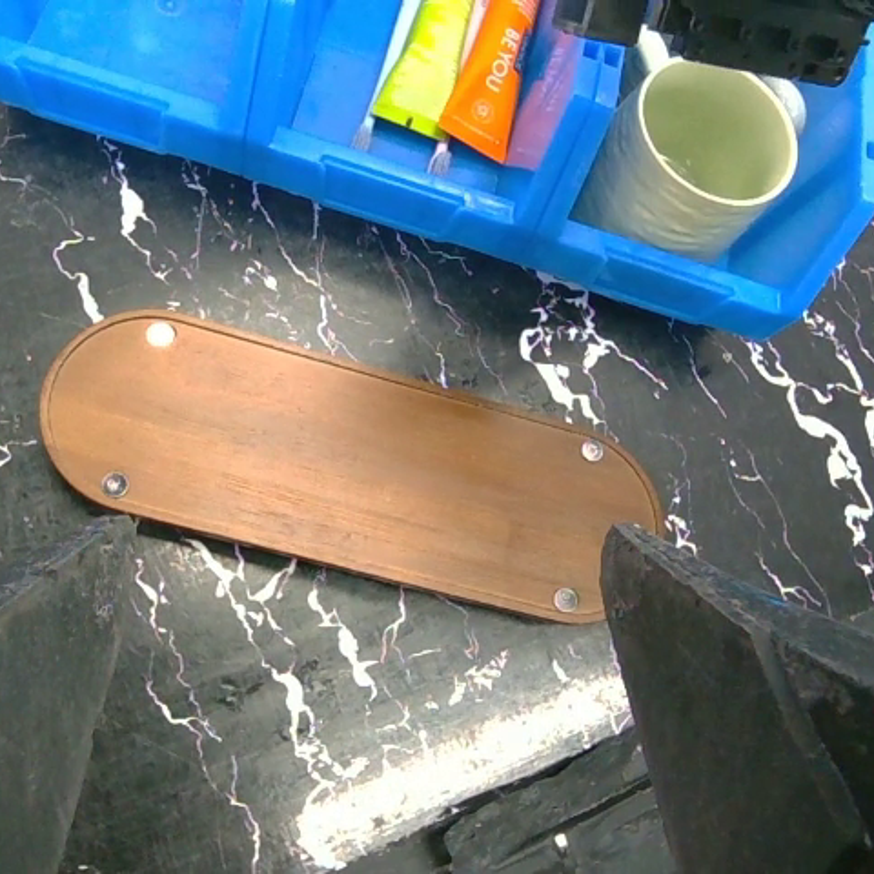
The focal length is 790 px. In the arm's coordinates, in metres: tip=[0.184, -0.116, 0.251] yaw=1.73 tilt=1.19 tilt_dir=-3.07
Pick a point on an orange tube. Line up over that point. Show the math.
Orange tube: at (479, 108)
Where the gripper would land: (270, 632)
Gap right in the image ≈ 0.109 m
Gap up in the image ≈ 0.299 m
Image right, in the arm's axes = (cos(yaw), sin(yaw)) = (cos(1.73), sin(1.73)) = (-0.159, 0.987)
Image up, in the arm's axes = (-sin(yaw), cos(yaw)) = (-0.987, -0.159)
Move = gap right * image right + gap up * image up = 0.109 * (-0.159, 0.987) + 0.299 * (-0.987, -0.159) = (-0.312, 0.060) m
Goal = tip + move = (0.184, -0.116) + (-0.312, 0.060) = (-0.128, -0.056) m
Length of the move = sqrt((-0.312)^2 + 0.060^2) = 0.318 m
Lined up before moving (within 0.02 m)? 0.318 >= 0.02, so no
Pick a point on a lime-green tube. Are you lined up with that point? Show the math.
Lime-green tube: at (416, 91)
Where the gripper would land: (270, 632)
Gap right in the image ≈ 0.070 m
Gap up in the image ≈ 0.306 m
Image right, in the arm's axes = (cos(yaw), sin(yaw)) = (cos(1.73), sin(1.73)) = (-0.159, 0.987)
Image up, in the arm's axes = (-sin(yaw), cos(yaw)) = (-0.987, -0.159)
Move = gap right * image right + gap up * image up = 0.070 * (-0.159, 0.987) + 0.306 * (-0.987, -0.159) = (-0.313, 0.020) m
Goal = tip + move = (0.184, -0.116) + (-0.313, 0.020) = (-0.129, -0.096) m
Length of the move = sqrt((-0.313)^2 + 0.020^2) = 0.314 m
Lined up (within 0.02 m)? 0.314 >= 0.02, so no
